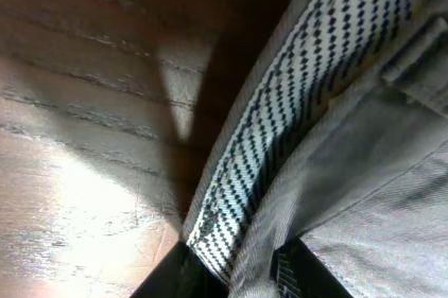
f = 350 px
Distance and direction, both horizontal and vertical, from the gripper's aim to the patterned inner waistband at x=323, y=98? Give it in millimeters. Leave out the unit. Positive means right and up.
18, 48
